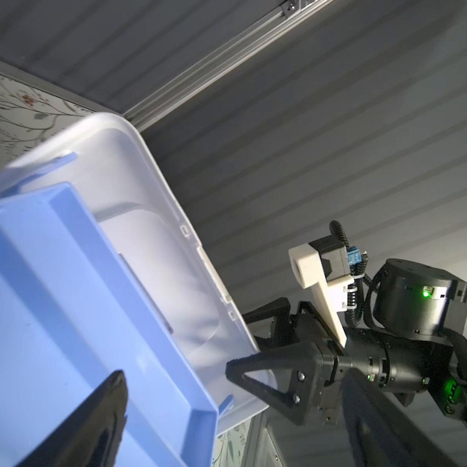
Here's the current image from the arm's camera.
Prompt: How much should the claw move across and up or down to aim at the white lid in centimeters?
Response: 8.3 centimetres left and 4.0 centimetres up

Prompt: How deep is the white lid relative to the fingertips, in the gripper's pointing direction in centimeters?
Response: roughly 12.2 centimetres

